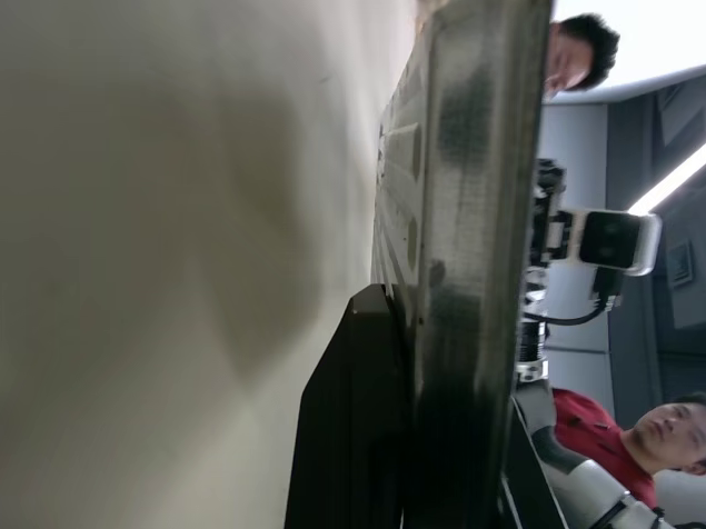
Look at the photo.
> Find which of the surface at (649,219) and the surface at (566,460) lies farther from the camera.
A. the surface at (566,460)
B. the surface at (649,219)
A
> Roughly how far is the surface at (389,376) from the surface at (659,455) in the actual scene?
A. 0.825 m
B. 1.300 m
B
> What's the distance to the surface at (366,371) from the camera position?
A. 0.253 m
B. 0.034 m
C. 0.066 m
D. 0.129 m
C
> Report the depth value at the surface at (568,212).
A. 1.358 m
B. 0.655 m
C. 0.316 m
C
